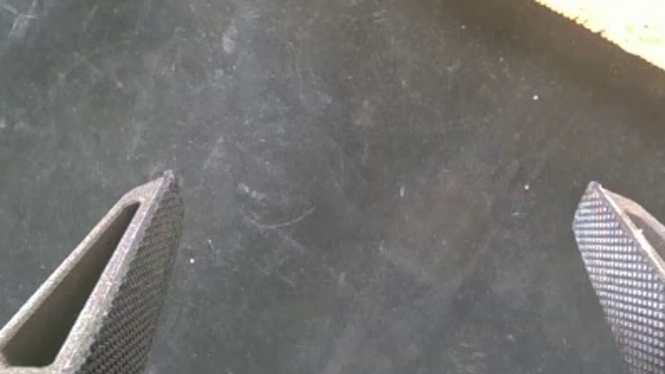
Question: Check whether the distance from the camera to point (278, 233) is below 0.1 m. Yes or no?
Answer: no

Question: Estimate depth: point (352, 91). A rough figure will do.
Answer: The depth of point (352, 91) is 0.26 m.

Question: Can you tell how far point (528, 32) is from the camera? A rough figure will do.
Answer: Along the camera's viewing axis, point (528, 32) is 0.25 m out.

Question: I'm checking: point (215, 321) further than 0.65 m from the camera? Yes or no?
Answer: no

Question: Point (215, 321) and point (278, 233): distance? A rough figure will do.
Answer: The vector from point (215, 321) to point (278, 233) has a length of 0.05 m.

